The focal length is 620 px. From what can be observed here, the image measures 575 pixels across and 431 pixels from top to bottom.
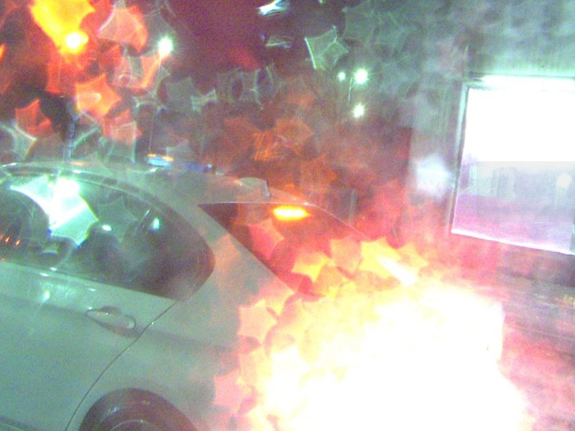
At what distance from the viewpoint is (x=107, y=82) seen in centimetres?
1222

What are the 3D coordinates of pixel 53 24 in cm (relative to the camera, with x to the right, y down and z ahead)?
(-2418, -1897, 6216)

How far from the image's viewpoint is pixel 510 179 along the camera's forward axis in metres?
10.4

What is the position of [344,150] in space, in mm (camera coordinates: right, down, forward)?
(1527, -1685, 16551)

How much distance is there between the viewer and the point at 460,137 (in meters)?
10.8

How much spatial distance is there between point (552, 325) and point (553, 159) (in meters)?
3.74

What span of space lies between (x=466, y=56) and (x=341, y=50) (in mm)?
26517

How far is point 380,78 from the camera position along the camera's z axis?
36.1m

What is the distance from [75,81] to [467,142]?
7.59 metres

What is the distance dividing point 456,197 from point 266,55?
67.8ft

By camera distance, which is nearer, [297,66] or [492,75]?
[492,75]

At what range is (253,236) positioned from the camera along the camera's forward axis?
2834 mm

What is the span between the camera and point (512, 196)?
10.4 meters

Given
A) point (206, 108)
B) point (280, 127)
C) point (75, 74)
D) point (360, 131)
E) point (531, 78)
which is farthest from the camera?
point (280, 127)

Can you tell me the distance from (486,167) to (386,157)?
5.09m

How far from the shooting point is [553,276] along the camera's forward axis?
10.3m

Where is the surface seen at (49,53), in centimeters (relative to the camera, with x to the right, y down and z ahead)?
(-2281, -1496, 5798)

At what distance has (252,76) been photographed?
1100 inches

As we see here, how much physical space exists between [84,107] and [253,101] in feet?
57.4

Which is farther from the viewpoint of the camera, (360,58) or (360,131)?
(360,58)

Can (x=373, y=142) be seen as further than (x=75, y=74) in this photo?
Yes

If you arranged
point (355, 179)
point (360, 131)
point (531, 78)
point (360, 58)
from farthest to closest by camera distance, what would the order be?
point (360, 58), point (360, 131), point (355, 179), point (531, 78)

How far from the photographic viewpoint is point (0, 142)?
22673 mm
